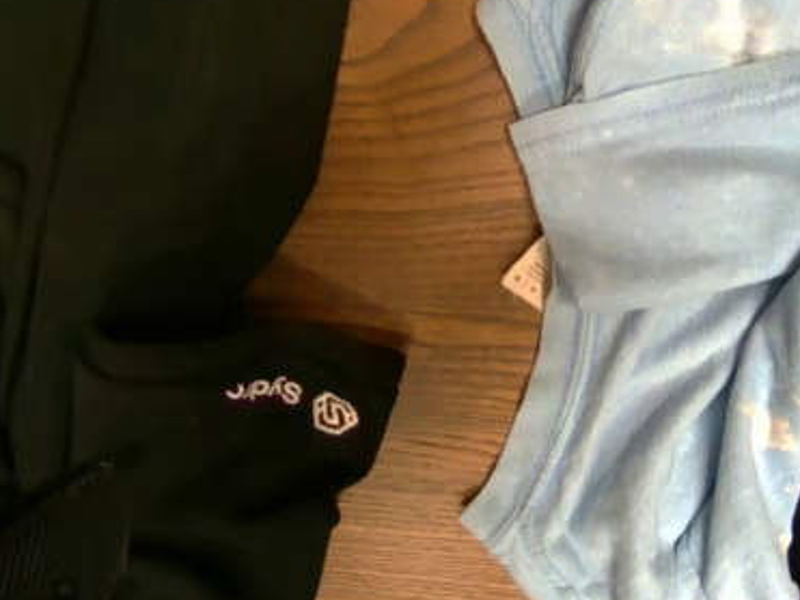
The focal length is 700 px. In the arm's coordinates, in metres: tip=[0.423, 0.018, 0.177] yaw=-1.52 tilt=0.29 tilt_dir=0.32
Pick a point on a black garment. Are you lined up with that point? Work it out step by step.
Black garment: at (57, 26)
Spot straight below the gripper: (498, 258)
Offset right in the picture: about -0.166 m
Offset up in the picture: about 0.087 m
Picture right, in the arm's axes = (cos(yaw), sin(yaw)) = (cos(-1.52), sin(-1.52)) = (0.051, -0.999)
Picture up, in the arm's axes = (-sin(yaw), cos(yaw)) = (0.999, 0.051)
Move = offset right * picture right + offset up * picture up = -0.166 * (0.051, -0.999) + 0.087 * (0.999, 0.051) = (0.078, 0.170) m
Goal = tip + move = (0.423, 0.018) + (0.078, 0.170) = (0.501, 0.188) m
Distance to move = sqrt(0.078^2 + 0.170^2) = 0.187 m
Lined up (within 0.02 m)? 0.187 >= 0.02, so no
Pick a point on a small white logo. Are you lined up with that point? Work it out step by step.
Small white logo: at (335, 413)
Spot straight below the gripper: (498, 258)
Offset right in the picture: about -0.063 m
Offset up in the picture: about -0.062 m
Picture right, in the arm's axes = (cos(yaw), sin(yaw)) = (cos(-1.52), sin(-1.52)) = (0.051, -0.999)
Picture up, in the arm's axes = (-sin(yaw), cos(yaw)) = (0.999, 0.051)
Move = offset right * picture right + offset up * picture up = -0.063 * (0.051, -0.999) + (-0.062) * (0.999, 0.051) = (-0.065, 0.060) m
Goal = tip + move = (0.423, 0.018) + (-0.065, 0.060) = (0.358, 0.078) m
Distance to move = sqrt((-0.065)^2 + 0.060^2) = 0.088 m
Lined up (within 0.02 m)? 0.088 >= 0.02, so no
